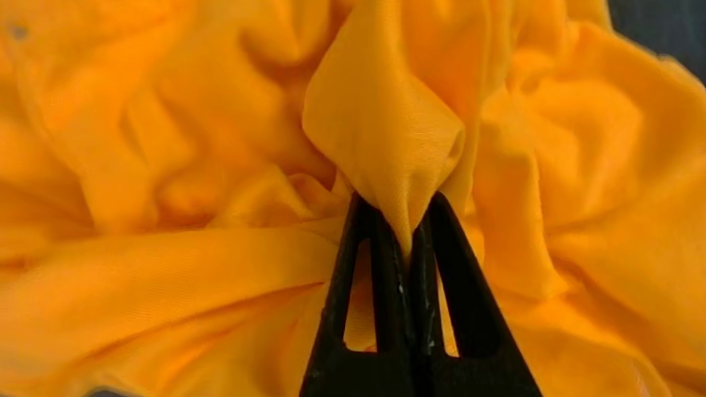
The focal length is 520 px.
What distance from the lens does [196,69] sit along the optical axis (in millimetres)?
143

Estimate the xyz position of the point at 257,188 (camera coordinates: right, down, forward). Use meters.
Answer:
(-0.028, -0.003, 0.151)

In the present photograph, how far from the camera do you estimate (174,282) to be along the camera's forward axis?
148 mm

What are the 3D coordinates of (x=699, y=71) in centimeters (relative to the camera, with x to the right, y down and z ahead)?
(10.8, -4.0, 16.1)

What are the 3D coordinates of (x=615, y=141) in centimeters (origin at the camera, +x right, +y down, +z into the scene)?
(7.4, -1.6, 14.5)

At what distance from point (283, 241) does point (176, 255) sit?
0.103 feet

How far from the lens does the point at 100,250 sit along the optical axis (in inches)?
5.92

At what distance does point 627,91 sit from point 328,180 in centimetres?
8.9

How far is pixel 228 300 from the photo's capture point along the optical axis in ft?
0.48

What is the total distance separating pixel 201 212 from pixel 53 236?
49 millimetres

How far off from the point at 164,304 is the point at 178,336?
0.01 metres

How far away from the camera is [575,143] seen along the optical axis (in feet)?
0.48

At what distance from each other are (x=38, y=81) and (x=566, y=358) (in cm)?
17.3

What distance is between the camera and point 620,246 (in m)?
0.15

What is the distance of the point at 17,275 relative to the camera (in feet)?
0.51

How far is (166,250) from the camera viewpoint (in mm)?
148

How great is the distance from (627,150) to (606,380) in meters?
0.07

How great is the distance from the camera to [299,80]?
148 mm
